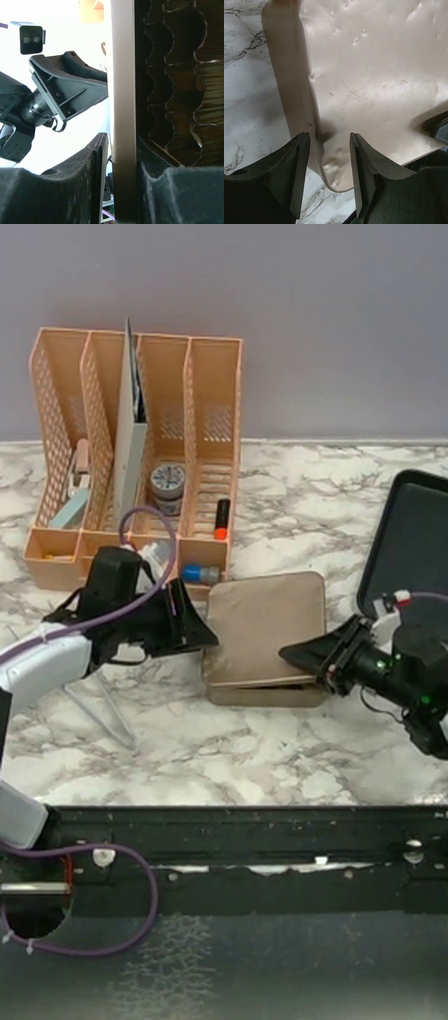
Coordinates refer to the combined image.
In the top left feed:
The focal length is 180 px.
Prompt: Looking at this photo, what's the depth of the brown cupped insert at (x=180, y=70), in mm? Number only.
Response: 160

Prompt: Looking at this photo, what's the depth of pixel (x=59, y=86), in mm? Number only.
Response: 262

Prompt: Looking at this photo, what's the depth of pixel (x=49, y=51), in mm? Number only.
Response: 699

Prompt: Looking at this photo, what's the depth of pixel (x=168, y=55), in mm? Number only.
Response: 159

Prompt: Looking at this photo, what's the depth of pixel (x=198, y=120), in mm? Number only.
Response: 128

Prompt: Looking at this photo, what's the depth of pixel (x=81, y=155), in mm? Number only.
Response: 96

